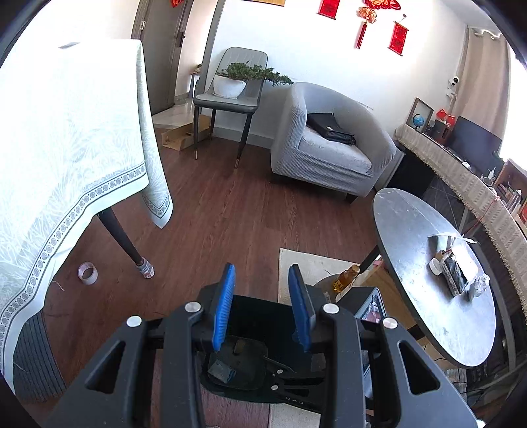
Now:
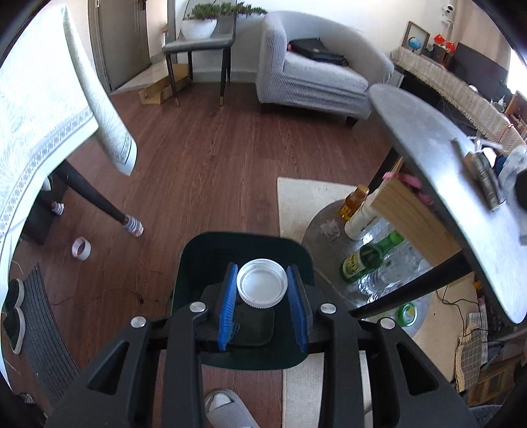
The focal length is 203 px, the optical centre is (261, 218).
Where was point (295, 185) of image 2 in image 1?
[295, 257]
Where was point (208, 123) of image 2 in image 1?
[223, 184]
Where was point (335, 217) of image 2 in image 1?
[328, 290]
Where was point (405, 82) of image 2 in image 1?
[404, 159]
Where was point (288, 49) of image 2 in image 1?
[306, 125]
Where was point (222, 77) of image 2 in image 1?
[241, 142]
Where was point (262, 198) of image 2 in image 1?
[265, 265]
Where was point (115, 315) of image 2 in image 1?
hidden
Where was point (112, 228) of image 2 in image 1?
[123, 262]
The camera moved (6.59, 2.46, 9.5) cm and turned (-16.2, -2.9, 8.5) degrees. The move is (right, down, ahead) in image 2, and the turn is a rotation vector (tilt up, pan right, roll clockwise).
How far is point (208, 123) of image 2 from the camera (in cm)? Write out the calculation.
In image 1: (223, 184)
Lens distortion: too large to triangulate
Depth ≈ 98.0 cm
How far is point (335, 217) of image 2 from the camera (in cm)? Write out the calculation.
In image 1: (328, 290)
Lens distortion: too large to triangulate
Depth ≈ 56.1 cm
